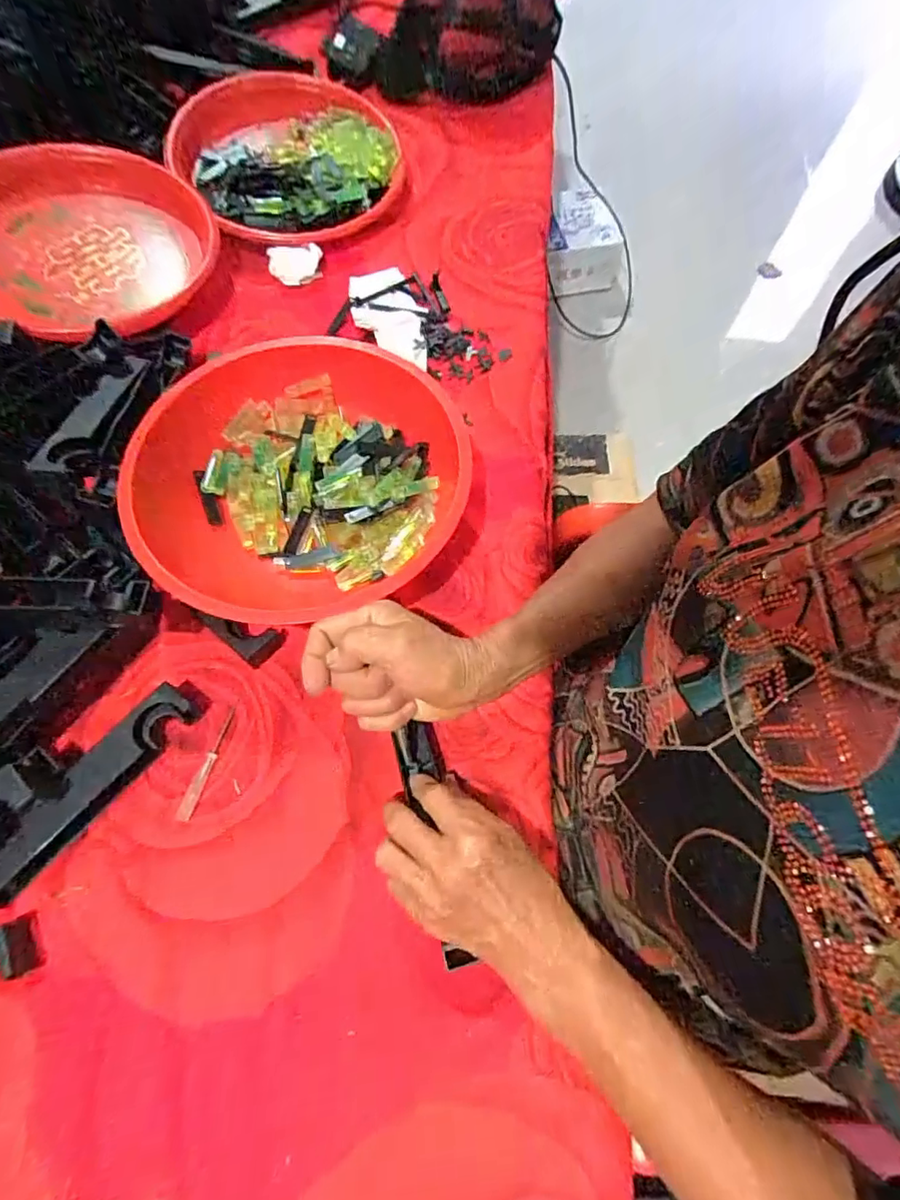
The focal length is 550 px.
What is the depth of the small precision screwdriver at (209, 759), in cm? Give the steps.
Opposite edges: (235, 711), (179, 822)
Actual size parallel to the image plane ≈ 8.6 cm
Size in pixels = √((235 − 179)² + (822 − 711)²) = 124 px
Distance = focal length × actual size / size in pixels = 550 × 8.6 / 124 = 38.1 cm
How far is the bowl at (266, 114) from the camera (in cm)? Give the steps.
Opposite edges: (164, 159), (404, 160)
Actual size parallel to the image plane ≈ 26.5 cm
Size in pixels = √((404 − 164)² + (160 − 159)²) = 240 px
Distance = focal length × actual size / size in pixels = 550 × 26.5 / 240 = 60.7 cm
